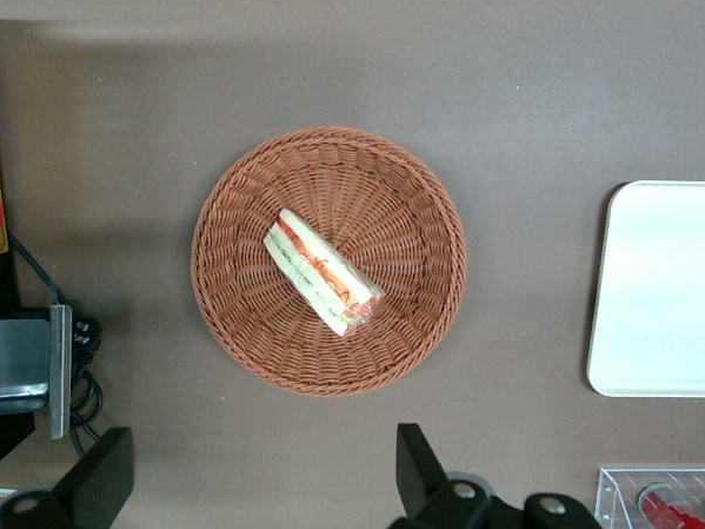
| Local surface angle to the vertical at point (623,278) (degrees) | 88 |
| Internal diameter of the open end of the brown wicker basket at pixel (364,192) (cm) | 27.5 |
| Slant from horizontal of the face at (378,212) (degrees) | 6 |
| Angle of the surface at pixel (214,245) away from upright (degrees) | 29 |
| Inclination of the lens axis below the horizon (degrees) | 78 |
